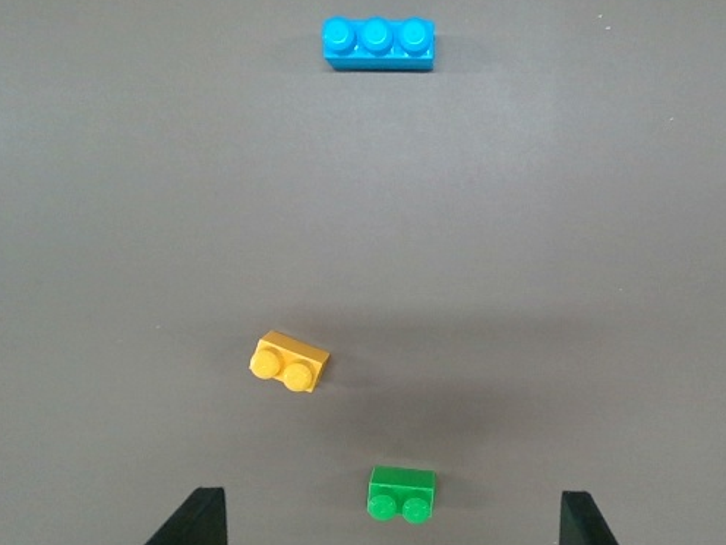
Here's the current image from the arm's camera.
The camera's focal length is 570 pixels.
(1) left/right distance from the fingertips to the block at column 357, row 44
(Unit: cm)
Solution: left by 5.3
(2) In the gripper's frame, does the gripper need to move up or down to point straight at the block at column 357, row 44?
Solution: up
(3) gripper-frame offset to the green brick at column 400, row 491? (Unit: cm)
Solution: left by 2.0; down by 16.3; forward by 36.3
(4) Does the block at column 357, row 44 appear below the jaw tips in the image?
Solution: no
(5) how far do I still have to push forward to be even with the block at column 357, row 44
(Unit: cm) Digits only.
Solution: 33.8
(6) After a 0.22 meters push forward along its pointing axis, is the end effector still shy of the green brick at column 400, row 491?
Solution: yes
